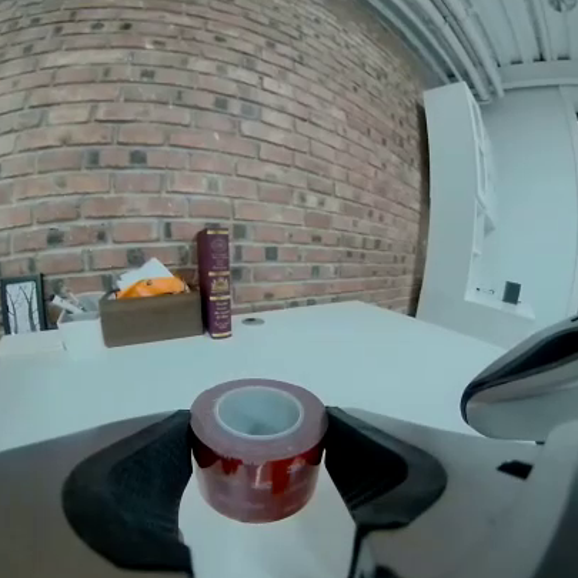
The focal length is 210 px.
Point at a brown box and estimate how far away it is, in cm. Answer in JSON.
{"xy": [150, 316], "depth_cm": 35.9}
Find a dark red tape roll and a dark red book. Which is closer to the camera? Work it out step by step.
Dark red tape roll: pixel (259, 450), depth ≈ 7.0 cm
Dark red book: pixel (214, 281), depth ≈ 37.5 cm
Compare the depths: 7.0 < 37.5
Answer: dark red tape roll
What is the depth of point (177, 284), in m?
0.393
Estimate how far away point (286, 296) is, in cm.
64.3
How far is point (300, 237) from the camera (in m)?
0.620
